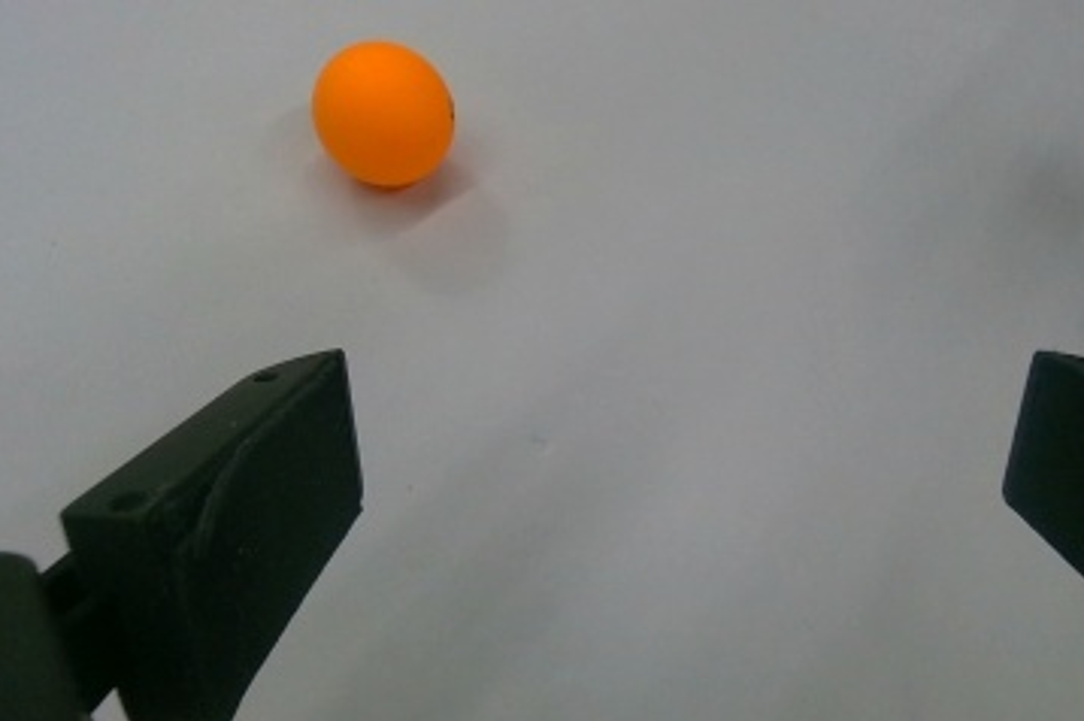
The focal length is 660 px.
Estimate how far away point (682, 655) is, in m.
0.159
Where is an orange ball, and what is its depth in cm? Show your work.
Pixel: (383, 98)
Edges: (336, 160), (432, 64)
Size in pixels = √((432 - 336)² + (160 - 64)²) = 136 px
Actual size ≈ 4.0 cm
Depth = focal length · actual size / size in pixels = 660 · 4.0 / 136 = 19.4 cm
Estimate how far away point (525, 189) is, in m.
0.218
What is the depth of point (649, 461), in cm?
18.1
